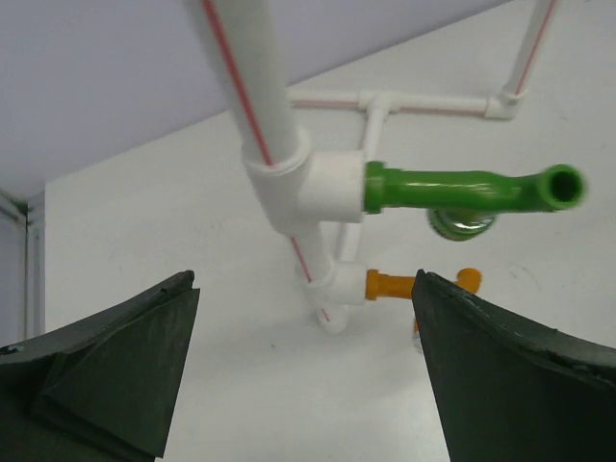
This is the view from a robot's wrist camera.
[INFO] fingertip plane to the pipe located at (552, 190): 36 mm.
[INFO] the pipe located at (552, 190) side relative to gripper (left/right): Right.
